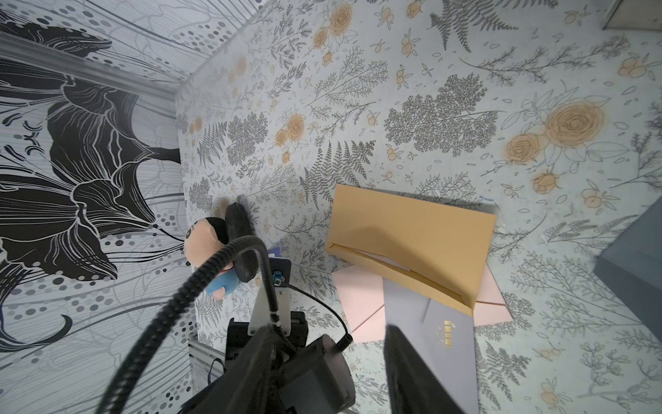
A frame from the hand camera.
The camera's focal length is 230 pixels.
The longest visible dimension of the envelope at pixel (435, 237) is 21.8 centimetres.
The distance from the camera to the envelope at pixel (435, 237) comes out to 28.7 centimetres.
